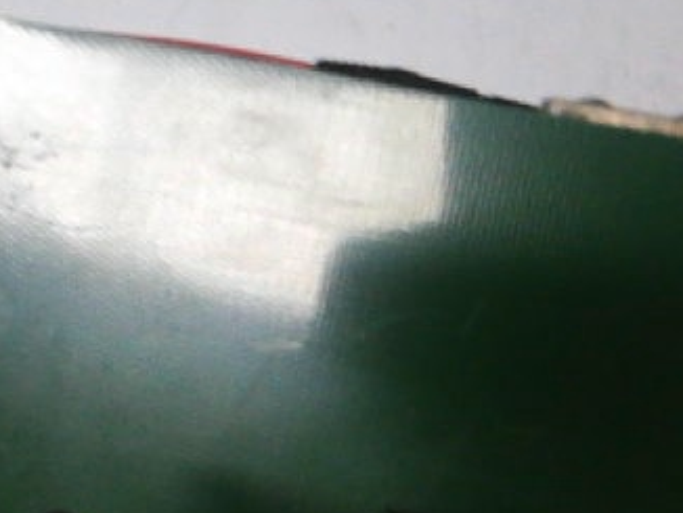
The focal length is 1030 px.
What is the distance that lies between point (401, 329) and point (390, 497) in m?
0.026

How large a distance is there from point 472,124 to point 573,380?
42 mm

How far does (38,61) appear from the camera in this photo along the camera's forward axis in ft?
0.549

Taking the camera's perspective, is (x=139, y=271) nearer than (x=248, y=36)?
Yes

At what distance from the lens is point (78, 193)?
0.542 ft

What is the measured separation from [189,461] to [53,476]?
2.2 cm

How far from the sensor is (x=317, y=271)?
0.526 ft

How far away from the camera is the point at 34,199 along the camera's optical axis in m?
0.166

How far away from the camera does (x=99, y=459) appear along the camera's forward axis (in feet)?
0.532

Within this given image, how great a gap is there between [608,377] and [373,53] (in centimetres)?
10.7

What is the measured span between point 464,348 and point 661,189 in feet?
0.126

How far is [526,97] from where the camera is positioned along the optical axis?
0.755 ft

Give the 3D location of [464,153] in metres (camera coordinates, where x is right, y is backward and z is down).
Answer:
(0.019, -0.159, -0.016)

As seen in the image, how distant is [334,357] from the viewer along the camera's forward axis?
0.159 m

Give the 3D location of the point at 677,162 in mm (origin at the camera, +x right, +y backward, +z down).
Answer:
(51, -156, -14)

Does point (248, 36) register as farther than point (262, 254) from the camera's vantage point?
Yes

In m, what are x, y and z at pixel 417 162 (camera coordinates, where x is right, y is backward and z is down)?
(0.012, -0.160, -0.015)

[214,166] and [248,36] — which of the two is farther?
[248,36]

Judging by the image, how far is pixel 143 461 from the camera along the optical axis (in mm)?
161

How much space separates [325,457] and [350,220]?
0.121 feet

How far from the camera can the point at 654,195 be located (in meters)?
0.156
